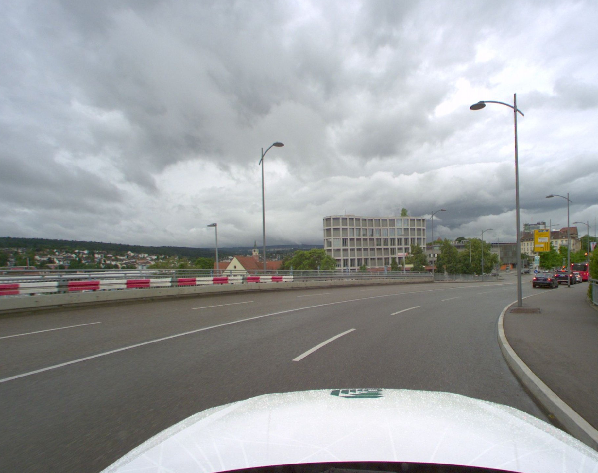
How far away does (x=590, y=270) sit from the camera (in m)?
11.1

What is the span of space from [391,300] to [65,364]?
12.0 meters

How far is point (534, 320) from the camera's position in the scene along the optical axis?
7.78 m

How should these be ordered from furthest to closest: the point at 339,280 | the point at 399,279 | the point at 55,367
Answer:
the point at 399,279 → the point at 339,280 → the point at 55,367

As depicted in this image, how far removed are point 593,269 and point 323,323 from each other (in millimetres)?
11542

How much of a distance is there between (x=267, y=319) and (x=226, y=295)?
8254 millimetres

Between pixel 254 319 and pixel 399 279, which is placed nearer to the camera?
pixel 254 319

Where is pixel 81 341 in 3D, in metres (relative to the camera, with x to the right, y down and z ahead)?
(-4.20, 2.10, 6.93)

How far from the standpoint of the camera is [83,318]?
32.4ft

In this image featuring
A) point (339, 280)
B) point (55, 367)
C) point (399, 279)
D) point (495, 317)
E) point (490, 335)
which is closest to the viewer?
point (55, 367)

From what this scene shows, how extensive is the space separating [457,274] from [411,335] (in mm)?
45913

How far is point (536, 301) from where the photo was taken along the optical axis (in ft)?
41.6

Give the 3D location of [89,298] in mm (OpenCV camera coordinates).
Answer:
(-7112, 2182, 12274)

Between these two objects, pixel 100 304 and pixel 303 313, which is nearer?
pixel 303 313

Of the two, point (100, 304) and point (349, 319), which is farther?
point (100, 304)

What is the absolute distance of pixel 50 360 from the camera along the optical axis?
5.60 metres

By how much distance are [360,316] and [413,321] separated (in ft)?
5.53

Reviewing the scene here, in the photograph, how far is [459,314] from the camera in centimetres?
1024

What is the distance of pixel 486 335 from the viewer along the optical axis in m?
6.74

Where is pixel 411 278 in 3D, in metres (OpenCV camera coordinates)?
(12.09, 4.38, 32.02)

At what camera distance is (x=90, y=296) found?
12287 mm

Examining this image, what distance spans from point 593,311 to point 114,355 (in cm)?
1280

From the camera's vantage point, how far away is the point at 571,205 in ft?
83.6
